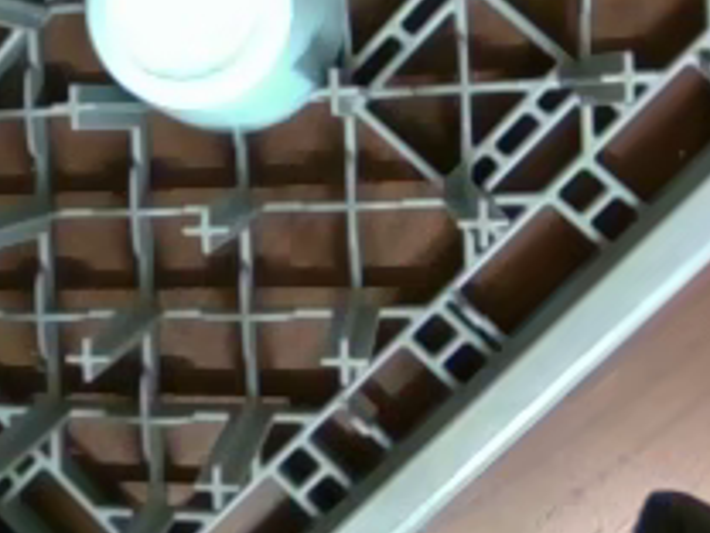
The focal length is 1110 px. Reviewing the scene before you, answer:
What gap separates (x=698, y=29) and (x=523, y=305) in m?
0.105

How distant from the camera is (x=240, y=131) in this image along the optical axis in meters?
0.400

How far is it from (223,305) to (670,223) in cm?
14.8

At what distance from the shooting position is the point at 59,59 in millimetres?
397

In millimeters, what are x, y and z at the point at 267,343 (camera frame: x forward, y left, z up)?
(412, 33, -28)

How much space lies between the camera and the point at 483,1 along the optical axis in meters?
0.388

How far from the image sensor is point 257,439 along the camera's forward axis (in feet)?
1.320

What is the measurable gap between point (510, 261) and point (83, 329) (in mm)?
153

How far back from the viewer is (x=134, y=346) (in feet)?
1.359

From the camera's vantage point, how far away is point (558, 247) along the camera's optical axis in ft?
1.310

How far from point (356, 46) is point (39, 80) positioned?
0.378 feet

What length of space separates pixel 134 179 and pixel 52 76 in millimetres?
50

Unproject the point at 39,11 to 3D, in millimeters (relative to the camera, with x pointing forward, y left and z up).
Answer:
(384, 112, 92)

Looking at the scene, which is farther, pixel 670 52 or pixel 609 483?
pixel 609 483

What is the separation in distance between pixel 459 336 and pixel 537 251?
0.127 feet

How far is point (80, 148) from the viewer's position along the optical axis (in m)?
0.404

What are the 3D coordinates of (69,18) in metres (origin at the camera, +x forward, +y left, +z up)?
(0.392, 0.103, 0.090)

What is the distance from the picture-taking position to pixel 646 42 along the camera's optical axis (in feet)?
1.295

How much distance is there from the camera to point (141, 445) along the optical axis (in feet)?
1.374
